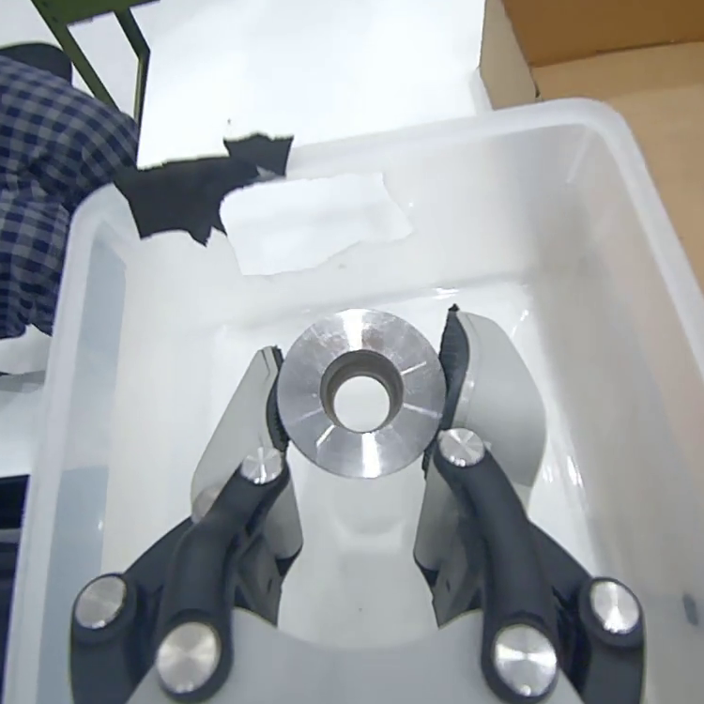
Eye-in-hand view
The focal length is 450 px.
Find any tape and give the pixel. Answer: (181, 195)
